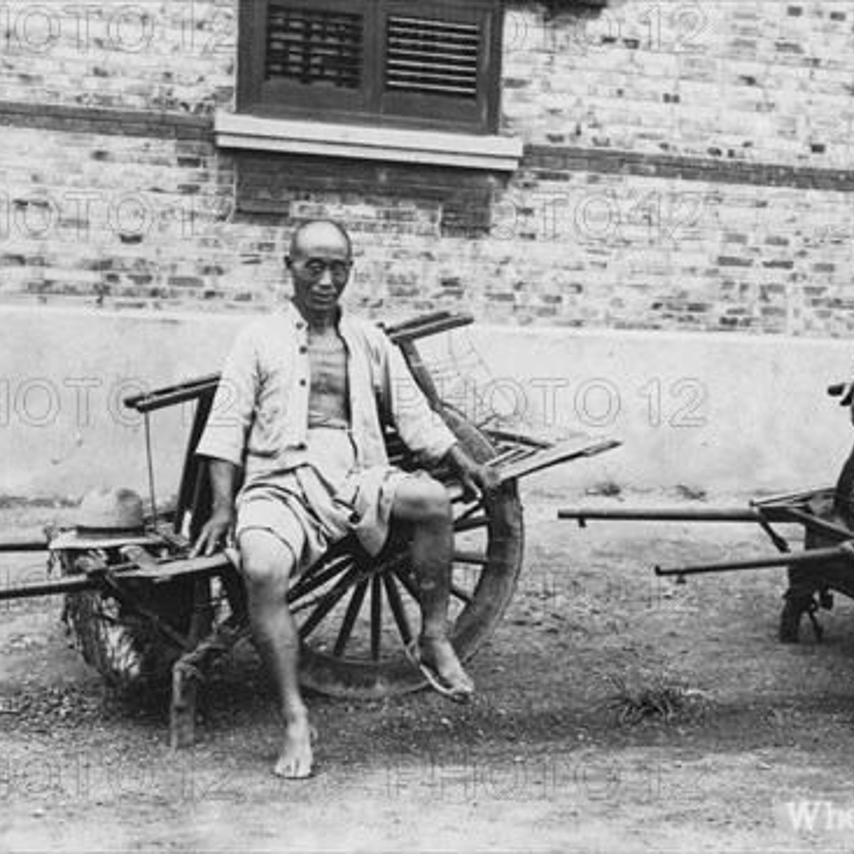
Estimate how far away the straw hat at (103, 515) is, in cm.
510.9
